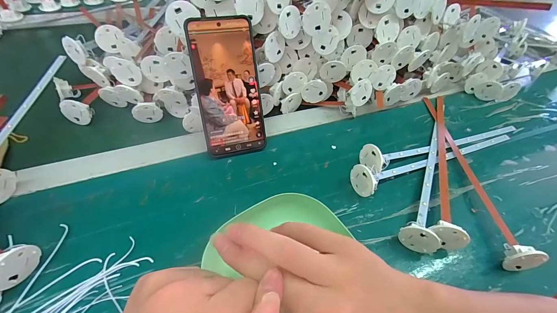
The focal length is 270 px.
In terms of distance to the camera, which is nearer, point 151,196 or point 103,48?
point 151,196

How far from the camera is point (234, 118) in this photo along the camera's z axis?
0.346m

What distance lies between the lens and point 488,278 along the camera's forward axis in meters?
0.291

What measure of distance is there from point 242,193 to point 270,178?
0.041 m

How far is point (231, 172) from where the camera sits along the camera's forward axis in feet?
1.132

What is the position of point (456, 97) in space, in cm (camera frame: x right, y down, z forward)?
(31.8, -10.5, 48.7)

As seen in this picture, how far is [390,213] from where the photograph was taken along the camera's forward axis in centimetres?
32.9

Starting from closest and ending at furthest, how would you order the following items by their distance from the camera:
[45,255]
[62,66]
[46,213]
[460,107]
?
[45,255]
[46,213]
[62,66]
[460,107]

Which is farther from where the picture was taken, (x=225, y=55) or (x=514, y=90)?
(x=514, y=90)

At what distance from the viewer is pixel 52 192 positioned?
1.024 ft

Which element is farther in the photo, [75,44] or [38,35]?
[38,35]

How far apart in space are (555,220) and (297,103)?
14.48 inches

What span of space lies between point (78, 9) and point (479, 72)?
80.8 cm

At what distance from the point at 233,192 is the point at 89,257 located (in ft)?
0.504

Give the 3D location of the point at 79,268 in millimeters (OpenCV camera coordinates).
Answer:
(-186, 104, 256)

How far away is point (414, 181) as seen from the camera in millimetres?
361

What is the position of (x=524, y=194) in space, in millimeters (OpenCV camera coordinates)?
(327, 51, 364)

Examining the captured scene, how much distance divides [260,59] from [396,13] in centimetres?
19.7

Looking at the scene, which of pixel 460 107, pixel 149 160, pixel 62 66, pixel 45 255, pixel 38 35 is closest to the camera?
pixel 45 255

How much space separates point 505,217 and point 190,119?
0.428m

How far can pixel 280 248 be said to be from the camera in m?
0.169

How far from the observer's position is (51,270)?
0.254 m

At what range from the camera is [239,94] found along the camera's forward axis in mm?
341
